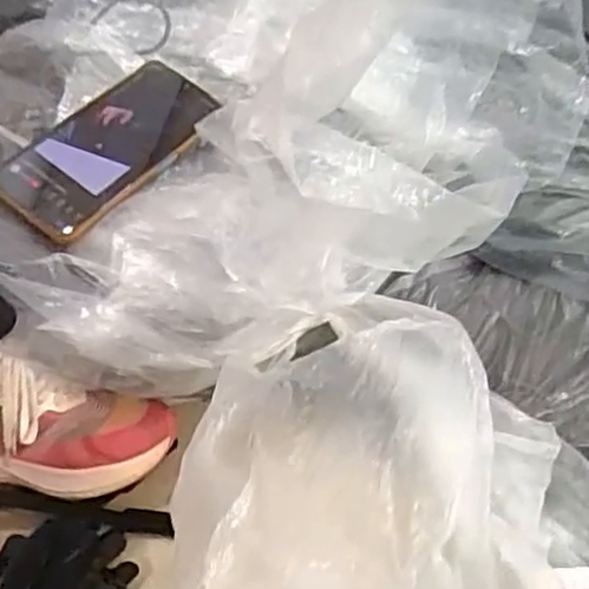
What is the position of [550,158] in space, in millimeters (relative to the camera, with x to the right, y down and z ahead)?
(203, -107, 594)

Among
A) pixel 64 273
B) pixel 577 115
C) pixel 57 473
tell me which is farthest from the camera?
pixel 577 115

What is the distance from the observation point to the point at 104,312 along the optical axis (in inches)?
18.25

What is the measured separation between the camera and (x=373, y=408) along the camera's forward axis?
0.40m

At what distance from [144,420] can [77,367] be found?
0.07m

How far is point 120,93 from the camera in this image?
0.56m

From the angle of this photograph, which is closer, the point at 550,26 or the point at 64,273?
the point at 64,273

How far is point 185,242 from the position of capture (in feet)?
1.59

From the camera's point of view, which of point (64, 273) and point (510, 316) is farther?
point (510, 316)

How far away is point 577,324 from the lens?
0.56 m

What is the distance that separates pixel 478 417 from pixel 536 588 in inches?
4.89

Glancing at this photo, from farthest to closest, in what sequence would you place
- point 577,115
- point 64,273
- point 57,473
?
point 577,115 > point 57,473 > point 64,273

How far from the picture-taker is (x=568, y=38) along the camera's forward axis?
68.0 cm

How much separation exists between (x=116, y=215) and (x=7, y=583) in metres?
0.25

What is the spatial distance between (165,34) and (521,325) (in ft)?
1.17

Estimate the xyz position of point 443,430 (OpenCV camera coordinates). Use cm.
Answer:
(8.1, 7.4, 41.1)

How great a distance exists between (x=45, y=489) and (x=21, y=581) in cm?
7.7

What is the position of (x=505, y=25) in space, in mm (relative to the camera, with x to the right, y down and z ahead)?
(191, -243, 678)

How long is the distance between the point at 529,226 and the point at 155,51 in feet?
1.07

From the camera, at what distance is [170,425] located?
564mm

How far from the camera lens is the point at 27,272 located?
0.46 metres

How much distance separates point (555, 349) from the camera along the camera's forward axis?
0.56 meters
